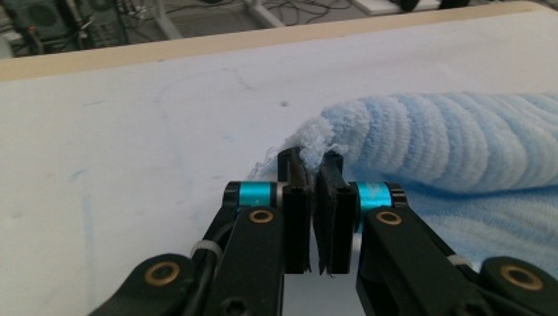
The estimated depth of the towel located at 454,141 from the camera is 138 millimetres.
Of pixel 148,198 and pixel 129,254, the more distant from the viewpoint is pixel 148,198.
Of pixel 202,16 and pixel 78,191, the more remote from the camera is pixel 202,16.
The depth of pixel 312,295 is 139 millimetres.
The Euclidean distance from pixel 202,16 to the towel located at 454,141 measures 1951 millimetres.
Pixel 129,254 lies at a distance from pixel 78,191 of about 55 millimetres.
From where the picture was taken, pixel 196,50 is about 280 millimetres away.
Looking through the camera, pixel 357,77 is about 274 millimetres away.
